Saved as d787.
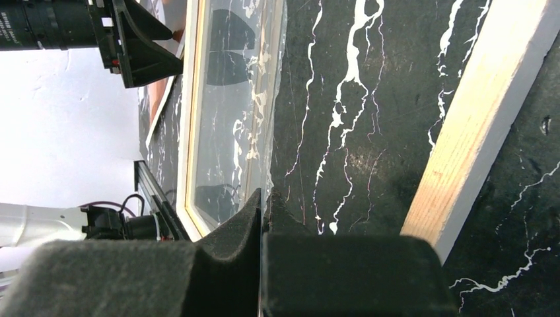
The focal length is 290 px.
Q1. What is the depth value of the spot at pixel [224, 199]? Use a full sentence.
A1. The spot at pixel [224, 199] lies at roughly 32.6 cm from the camera.

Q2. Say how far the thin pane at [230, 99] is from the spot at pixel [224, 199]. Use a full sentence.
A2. Going straight from the thin pane at [230, 99] to the spot at pixel [224, 199] covers 11.3 cm.

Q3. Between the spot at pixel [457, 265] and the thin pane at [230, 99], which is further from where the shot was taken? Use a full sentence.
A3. Of the two, the thin pane at [230, 99] and the spot at pixel [457, 265], the farther is the thin pane at [230, 99].

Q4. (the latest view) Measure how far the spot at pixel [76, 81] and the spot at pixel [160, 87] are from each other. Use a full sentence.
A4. The vector from the spot at pixel [76, 81] to the spot at pixel [160, 87] has a length of 32.5 cm.

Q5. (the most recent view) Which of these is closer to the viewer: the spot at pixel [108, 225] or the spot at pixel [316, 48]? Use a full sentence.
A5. Depth-wise, of the spot at pixel [108, 225] and the spot at pixel [316, 48], the nearer is the spot at pixel [316, 48].

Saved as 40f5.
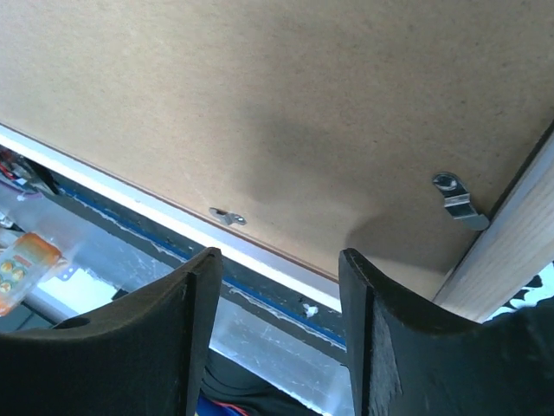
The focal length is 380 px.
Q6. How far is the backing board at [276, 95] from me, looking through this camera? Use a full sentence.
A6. The estimated depth of the backing board at [276, 95] from the camera is 11.3 cm.

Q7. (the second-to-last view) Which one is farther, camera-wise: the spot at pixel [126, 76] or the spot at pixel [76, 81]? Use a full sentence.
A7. When the spot at pixel [126, 76] and the spot at pixel [76, 81] are compared by camera distance, the farther is the spot at pixel [76, 81].

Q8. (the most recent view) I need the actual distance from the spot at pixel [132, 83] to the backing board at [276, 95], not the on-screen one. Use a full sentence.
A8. The distance from the spot at pixel [132, 83] to the backing board at [276, 95] is 6.8 cm.

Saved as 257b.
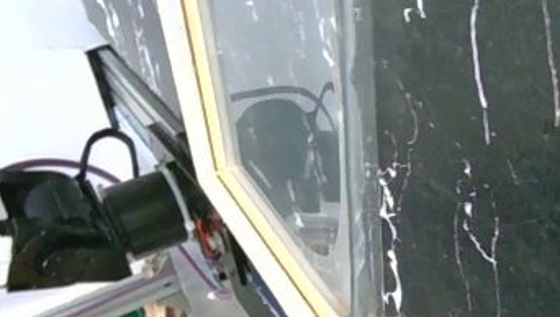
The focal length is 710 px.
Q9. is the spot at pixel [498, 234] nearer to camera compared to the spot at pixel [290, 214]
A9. Yes.

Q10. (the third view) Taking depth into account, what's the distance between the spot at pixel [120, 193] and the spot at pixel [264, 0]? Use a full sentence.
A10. The Euclidean distance from the spot at pixel [120, 193] to the spot at pixel [264, 0] measures 31.5 cm.

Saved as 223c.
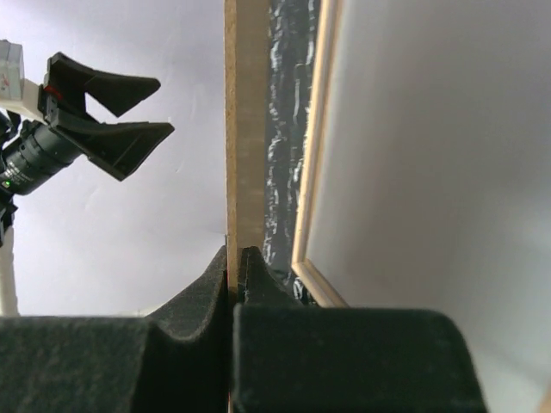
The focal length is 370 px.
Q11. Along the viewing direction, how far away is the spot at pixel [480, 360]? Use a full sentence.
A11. In camera coordinates, the spot at pixel [480, 360] has a depth of 25.9 cm.

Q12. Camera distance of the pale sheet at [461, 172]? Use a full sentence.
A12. From the lens, the pale sheet at [461, 172] is about 26.8 cm away.

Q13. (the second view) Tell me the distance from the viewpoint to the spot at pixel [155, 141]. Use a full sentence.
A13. The camera depth at the spot at pixel [155, 141] is 17.4 cm.

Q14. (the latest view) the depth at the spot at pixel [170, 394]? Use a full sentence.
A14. The z-distance from the camera to the spot at pixel [170, 394] is 4.3 cm.

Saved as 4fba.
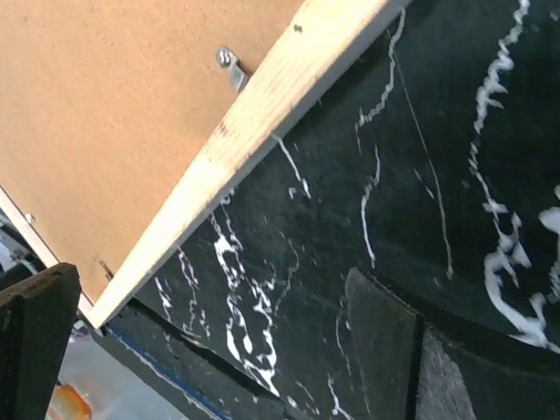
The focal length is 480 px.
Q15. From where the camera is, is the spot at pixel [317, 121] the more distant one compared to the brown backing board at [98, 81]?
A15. No.

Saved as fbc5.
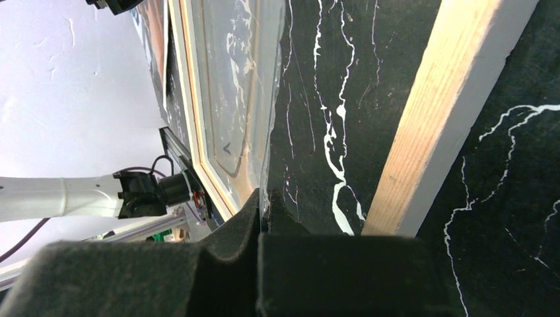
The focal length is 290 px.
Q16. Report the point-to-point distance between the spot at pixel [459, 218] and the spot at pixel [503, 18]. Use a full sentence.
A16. The vector from the spot at pixel [459, 218] to the spot at pixel [503, 18] has a length of 7.2 cm.

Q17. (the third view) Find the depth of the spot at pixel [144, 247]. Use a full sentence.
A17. The distance between the lens and the spot at pixel [144, 247] is 57.7 cm.

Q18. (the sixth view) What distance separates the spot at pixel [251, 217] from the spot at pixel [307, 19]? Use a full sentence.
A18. As the crow flies, the spot at pixel [251, 217] to the spot at pixel [307, 19] is 11.7 cm.

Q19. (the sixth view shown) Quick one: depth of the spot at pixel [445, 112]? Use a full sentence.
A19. The distance between the camera and the spot at pixel [445, 112] comes out to 8.7 cm.

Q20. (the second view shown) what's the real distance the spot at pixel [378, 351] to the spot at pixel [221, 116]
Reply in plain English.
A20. Straight-line distance, the spot at pixel [378, 351] to the spot at pixel [221, 116]: 9.5 cm.

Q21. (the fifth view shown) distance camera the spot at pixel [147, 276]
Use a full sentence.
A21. The depth of the spot at pixel [147, 276] is 31.3 cm.

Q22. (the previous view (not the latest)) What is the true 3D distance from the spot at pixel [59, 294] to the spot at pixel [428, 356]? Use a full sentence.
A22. The real-world distance between the spot at pixel [59, 294] and the spot at pixel [428, 356] is approximately 9.5 cm.

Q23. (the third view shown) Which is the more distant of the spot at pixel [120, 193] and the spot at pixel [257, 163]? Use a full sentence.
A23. Of the pair the spot at pixel [120, 193] and the spot at pixel [257, 163], the one farther out is the spot at pixel [120, 193].

